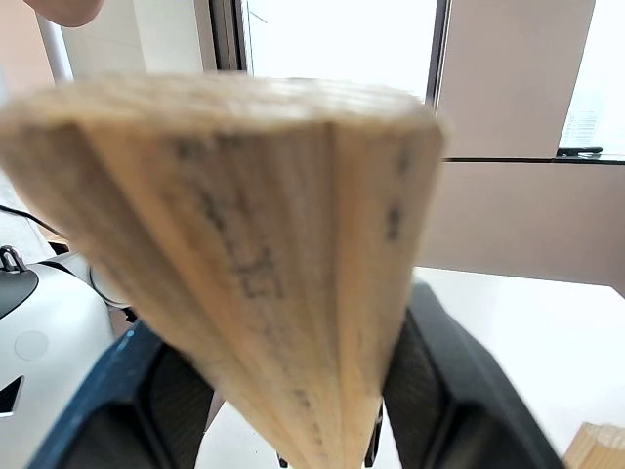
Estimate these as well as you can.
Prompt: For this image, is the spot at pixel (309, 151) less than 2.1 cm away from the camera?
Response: No

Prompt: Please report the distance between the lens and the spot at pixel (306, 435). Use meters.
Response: 0.08 m

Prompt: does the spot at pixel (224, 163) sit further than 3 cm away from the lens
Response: Yes

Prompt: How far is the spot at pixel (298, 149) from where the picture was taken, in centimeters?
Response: 4 cm

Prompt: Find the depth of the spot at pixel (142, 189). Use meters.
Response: 0.05 m

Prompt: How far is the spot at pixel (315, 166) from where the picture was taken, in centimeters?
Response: 4 cm

